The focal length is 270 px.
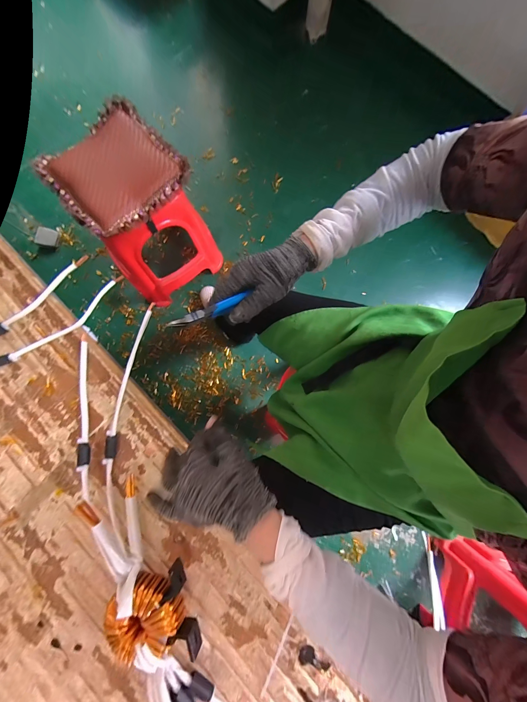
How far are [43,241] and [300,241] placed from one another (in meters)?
1.376

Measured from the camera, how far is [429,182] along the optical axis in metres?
0.324

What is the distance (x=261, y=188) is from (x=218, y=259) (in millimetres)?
427

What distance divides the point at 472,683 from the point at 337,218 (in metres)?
0.428

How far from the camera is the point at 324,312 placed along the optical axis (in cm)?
56.4

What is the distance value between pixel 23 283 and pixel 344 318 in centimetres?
56.1

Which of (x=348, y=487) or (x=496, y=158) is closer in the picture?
(x=496, y=158)

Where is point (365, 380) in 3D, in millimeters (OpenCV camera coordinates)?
(173, 49, 457)

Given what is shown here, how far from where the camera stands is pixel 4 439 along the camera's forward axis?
398mm

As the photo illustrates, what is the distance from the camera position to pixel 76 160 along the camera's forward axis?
2.416ft

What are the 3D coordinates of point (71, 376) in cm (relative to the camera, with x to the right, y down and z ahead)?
(-29.5, 4.0, 41.5)

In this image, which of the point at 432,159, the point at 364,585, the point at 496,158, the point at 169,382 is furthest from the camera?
the point at 169,382

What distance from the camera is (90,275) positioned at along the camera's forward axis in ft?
3.898

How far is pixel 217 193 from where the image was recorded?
4.121 ft

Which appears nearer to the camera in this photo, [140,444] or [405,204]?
[405,204]

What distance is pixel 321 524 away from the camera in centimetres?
47.5

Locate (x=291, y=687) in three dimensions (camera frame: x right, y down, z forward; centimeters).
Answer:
(3.6, 43.1, 34.7)

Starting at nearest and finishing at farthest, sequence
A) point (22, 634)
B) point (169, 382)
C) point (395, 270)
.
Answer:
point (22, 634) → point (169, 382) → point (395, 270)

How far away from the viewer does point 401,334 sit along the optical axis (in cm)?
45.1

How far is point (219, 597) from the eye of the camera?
1.200ft

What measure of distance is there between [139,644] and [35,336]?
436 millimetres

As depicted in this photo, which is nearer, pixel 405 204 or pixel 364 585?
pixel 364 585

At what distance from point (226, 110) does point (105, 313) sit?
125.1 cm
